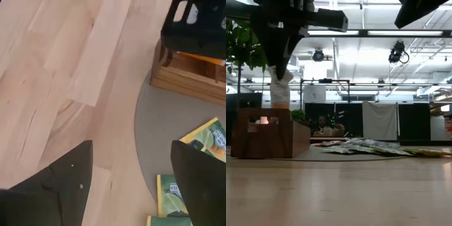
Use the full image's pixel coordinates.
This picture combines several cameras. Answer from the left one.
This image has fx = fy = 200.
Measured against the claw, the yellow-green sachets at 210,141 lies right.
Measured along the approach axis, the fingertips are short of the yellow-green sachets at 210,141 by 0.171 metres.
